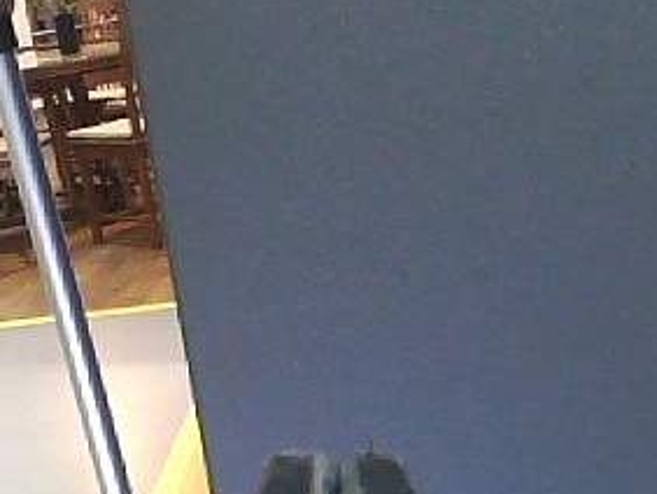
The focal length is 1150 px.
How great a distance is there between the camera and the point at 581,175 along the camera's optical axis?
0.518m

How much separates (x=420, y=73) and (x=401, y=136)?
29 millimetres

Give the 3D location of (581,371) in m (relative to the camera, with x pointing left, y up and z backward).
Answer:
(-0.120, -0.059, -0.544)

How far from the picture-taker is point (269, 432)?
555mm

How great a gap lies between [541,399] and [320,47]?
197mm

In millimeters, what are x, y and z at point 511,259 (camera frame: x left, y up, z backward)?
(-85, -6, -530)

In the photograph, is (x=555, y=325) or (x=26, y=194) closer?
(x=555, y=325)

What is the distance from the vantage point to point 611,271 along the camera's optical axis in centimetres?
53.0

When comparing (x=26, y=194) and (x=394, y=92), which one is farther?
(x=26, y=194)

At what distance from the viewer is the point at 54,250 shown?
0.903 m

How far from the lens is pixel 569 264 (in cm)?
53.0

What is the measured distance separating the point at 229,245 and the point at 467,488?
16.7 centimetres

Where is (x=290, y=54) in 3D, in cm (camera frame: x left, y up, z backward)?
(1.7, 8.5, -50.7)

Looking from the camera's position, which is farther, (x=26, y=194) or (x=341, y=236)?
(x=26, y=194)

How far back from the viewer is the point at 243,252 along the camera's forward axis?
53.1cm

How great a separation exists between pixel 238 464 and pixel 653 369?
203 mm

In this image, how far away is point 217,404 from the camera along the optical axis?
55.0 cm

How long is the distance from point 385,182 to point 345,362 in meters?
0.089

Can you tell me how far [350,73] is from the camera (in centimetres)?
50.9

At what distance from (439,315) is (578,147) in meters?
0.100

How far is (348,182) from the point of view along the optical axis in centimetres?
52.2
